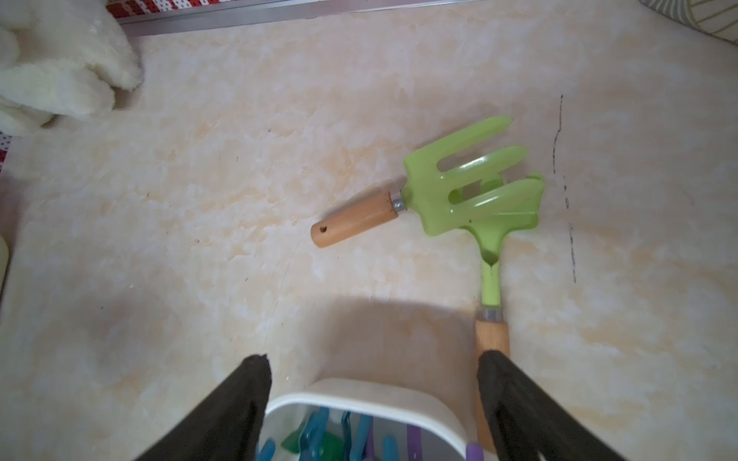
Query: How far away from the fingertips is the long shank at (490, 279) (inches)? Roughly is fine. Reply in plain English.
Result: Straight-line range from the fingertips to the long shank at (490, 279): 6 inches.
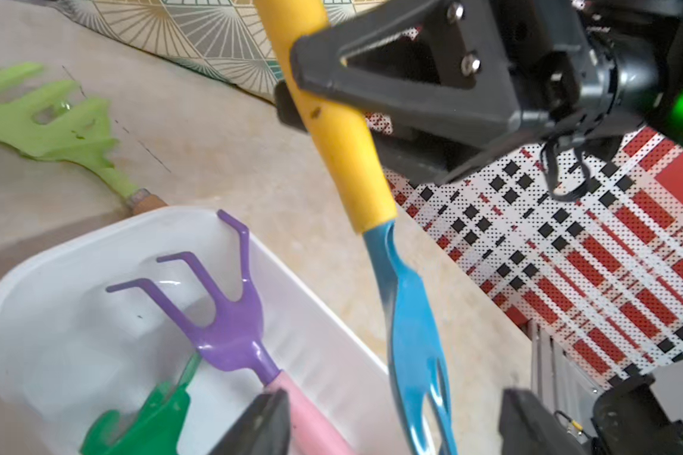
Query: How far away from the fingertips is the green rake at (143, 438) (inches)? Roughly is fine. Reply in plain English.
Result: Straight-line range from the fingertips to the green rake at (143, 438): 8 inches.
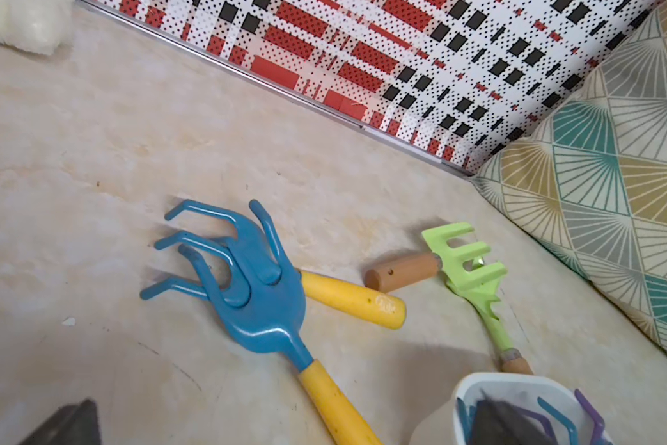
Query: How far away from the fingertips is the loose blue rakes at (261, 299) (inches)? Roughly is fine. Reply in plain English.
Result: Straight-line range from the fingertips to the loose blue rakes at (261, 299): 8 inches.
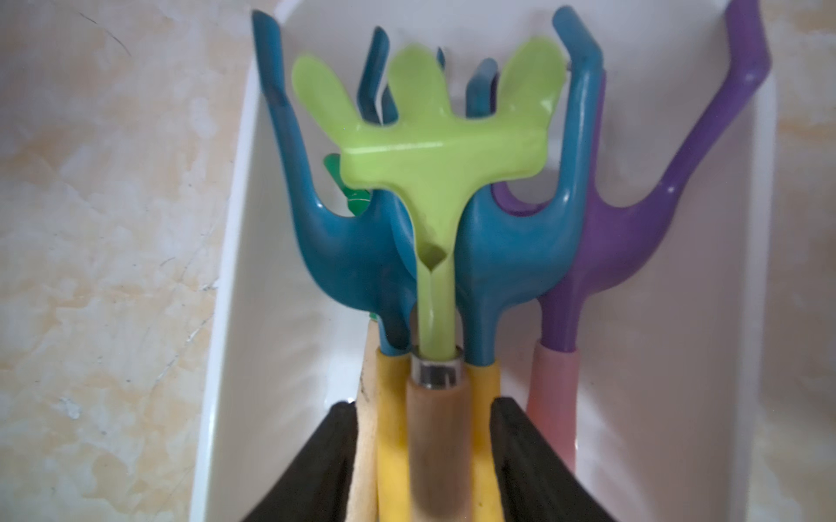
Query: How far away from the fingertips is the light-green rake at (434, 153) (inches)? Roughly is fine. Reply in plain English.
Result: Straight-line range from the fingertips to the light-green rake at (434, 153): 3 inches.
